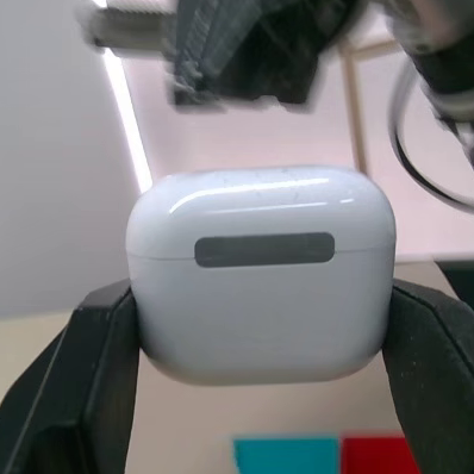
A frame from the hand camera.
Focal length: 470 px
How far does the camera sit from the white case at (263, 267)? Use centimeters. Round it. 8 cm.
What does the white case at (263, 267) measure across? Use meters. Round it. 0.05 m.
